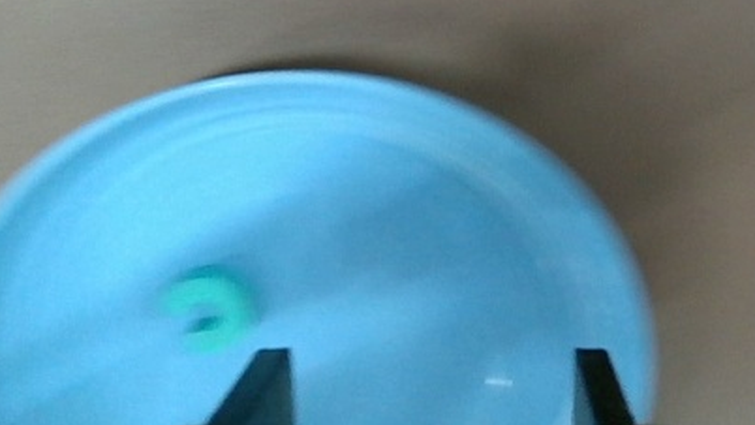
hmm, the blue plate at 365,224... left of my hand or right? left
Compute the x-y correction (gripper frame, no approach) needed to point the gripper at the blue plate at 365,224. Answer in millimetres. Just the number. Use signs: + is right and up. -22, 23
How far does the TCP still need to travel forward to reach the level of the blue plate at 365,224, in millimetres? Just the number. 50
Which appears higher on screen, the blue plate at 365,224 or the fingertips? the blue plate at 365,224
